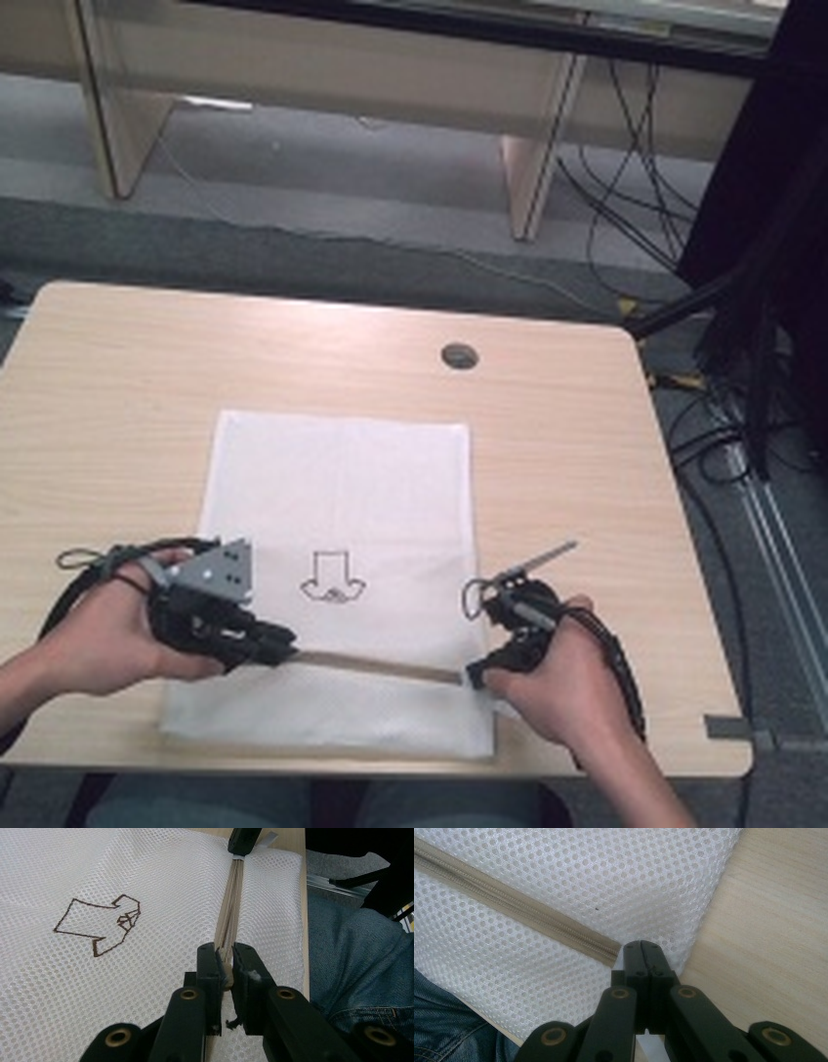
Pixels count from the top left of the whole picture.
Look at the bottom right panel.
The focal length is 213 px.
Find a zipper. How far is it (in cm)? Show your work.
Location: (511, 909)
Edges: (506, 914), (518, 891)
Size in pixels = sqrt((518 - 506)^2 + (914 - 891)^2) = 26 px
Physical size ≈ 1.7 cm
Distance from the camera = focal length * physical size / size in pixels = 213 * 1.7 / 26 = 13.9 cm
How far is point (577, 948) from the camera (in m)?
0.129
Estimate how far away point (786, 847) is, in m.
0.099
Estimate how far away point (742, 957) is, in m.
0.106
